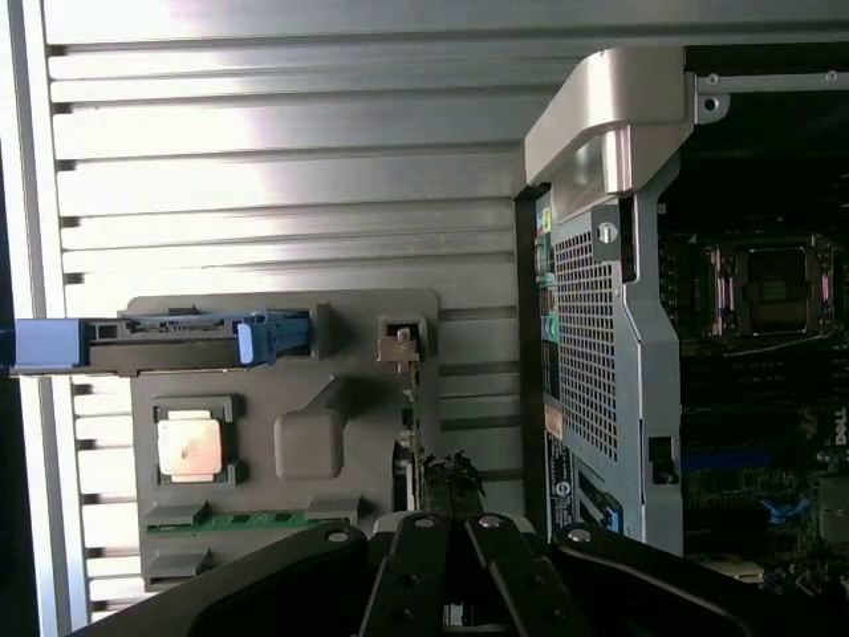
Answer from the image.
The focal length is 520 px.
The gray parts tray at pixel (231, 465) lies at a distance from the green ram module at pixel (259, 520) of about 4cm.
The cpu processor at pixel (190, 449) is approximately 4cm in width.
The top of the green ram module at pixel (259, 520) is 4cm above the tabletop.
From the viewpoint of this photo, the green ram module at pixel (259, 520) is 36cm away.
